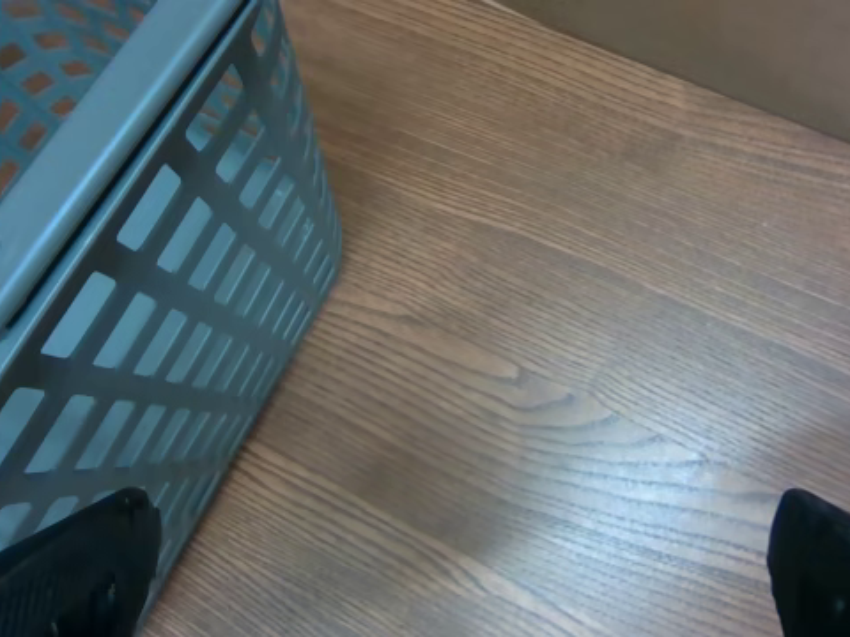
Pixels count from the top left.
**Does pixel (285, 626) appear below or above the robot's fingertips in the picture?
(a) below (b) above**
(a)

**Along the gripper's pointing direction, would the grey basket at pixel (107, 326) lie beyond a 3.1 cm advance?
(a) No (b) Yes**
(b)

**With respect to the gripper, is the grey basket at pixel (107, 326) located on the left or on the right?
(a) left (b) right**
(a)

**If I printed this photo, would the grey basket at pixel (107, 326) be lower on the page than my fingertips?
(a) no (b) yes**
(a)

